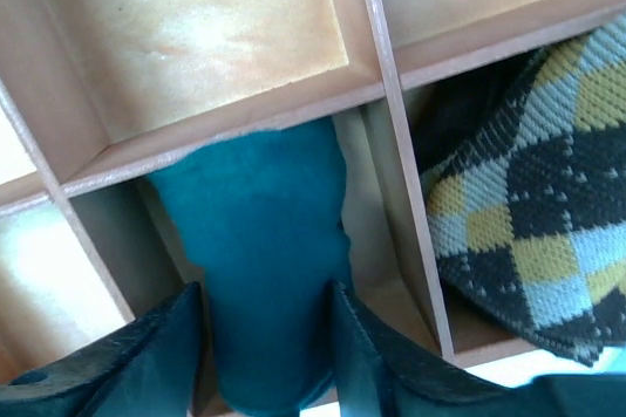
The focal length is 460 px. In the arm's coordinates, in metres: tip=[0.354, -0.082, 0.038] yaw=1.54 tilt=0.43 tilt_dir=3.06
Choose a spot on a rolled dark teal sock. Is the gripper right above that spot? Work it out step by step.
Rolled dark teal sock: at (260, 217)
Going straight down, the gripper lands at: (263, 293)
Gap right in the image ≈ 0.000 m
Gap up in the image ≈ 0.032 m
Image right, in the arm's axes = (cos(yaw), sin(yaw)) = (cos(1.54), sin(1.54)) = (0.031, 1.000)
Image up, in the arm's axes = (-sin(yaw), cos(yaw)) = (-1.000, 0.031)
Move = gap right * image right + gap up * image up = 0.000 * (0.031, 1.000) + 0.032 * (-1.000, 0.031) = (-0.032, 0.001) m
Target = tip + move = (0.354, -0.082) + (-0.032, 0.001) = (0.322, -0.081) m
Distance to move = sqrt((-0.032)^2 + 0.001^2) = 0.032 m
Lined up (within 0.02 m)? 0.032 >= 0.02, so no
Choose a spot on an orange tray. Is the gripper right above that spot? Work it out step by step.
Orange tray: at (213, 134)
Going straight down, the gripper lands at: (263, 293)
Gap right in the image ≈ -0.011 m
Gap up in the image ≈ 0.056 m
Image right, in the arm's axes = (cos(yaw), sin(yaw)) = (cos(1.54), sin(1.54)) = (0.031, 1.000)
Image up, in the arm's axes = (-sin(yaw), cos(yaw)) = (-1.000, 0.031)
Move = gap right * image right + gap up * image up = -0.011 * (0.031, 1.000) + 0.056 * (-1.000, 0.031) = (-0.056, -0.009) m
Target = tip + move = (0.354, -0.082) + (-0.056, -0.009) = (0.298, -0.091) m
Distance to move = sqrt((-0.056)^2 + (-0.009)^2) = 0.057 m
Lined up (within 0.02 m)? 0.057 >= 0.02, so no
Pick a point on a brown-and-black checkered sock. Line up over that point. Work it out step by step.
Brown-and-black checkered sock: at (535, 192)
Going straight down, the gripper lands at: (263, 293)
Gap right in the image ≈ 0.067 m
Gap up in the image ≈ 0.042 m
Image right, in the arm's axes = (cos(yaw), sin(yaw)) = (cos(1.54), sin(1.54)) = (0.031, 1.000)
Image up, in the arm's axes = (-sin(yaw), cos(yaw)) = (-1.000, 0.031)
Move = gap right * image right + gap up * image up = 0.067 * (0.031, 1.000) + 0.042 * (-1.000, 0.031) = (-0.040, 0.068) m
Target = tip + move = (0.354, -0.082) + (-0.040, 0.068) = (0.314, -0.014) m
Distance to move = sqrt((-0.040)^2 + 0.068^2) = 0.079 m
Lined up before moving (within 0.02 m)? 0.079 >= 0.02, so no
